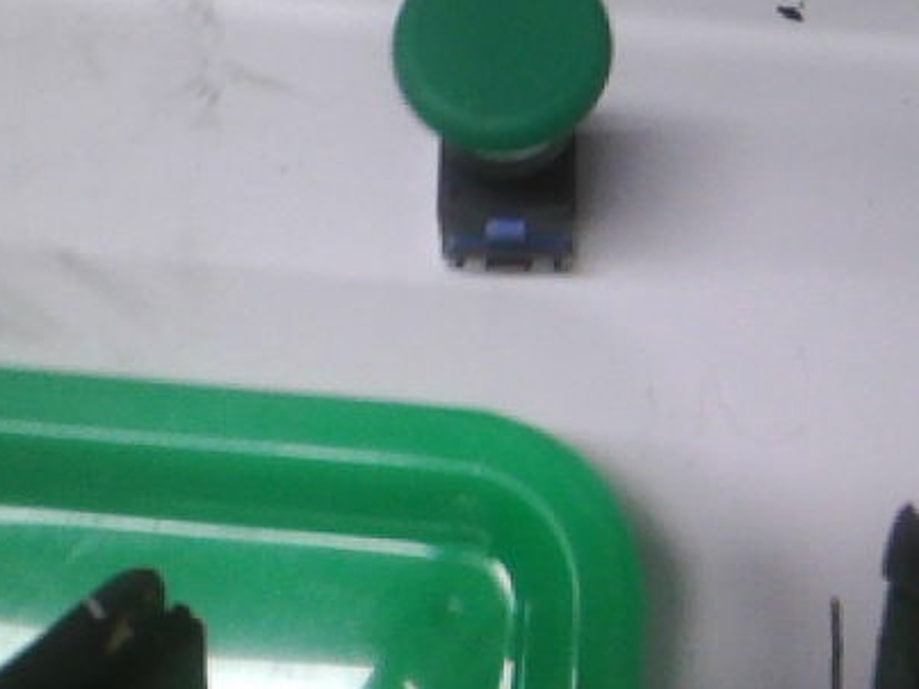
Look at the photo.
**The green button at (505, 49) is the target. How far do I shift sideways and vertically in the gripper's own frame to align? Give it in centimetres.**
left: 0.5, up: 4.9

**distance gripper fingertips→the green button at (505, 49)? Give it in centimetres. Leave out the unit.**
11.3

